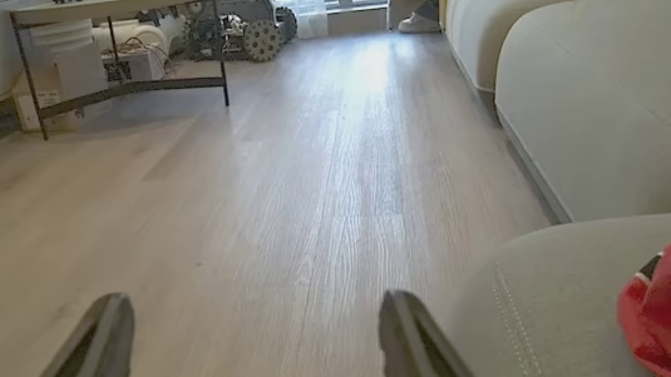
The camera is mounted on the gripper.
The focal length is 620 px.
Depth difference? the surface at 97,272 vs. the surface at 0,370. 0.28 meters
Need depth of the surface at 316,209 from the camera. 1.44 meters
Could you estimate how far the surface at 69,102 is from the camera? 2.20 meters
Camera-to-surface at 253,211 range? 1.45 meters
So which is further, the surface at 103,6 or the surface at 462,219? the surface at 103,6
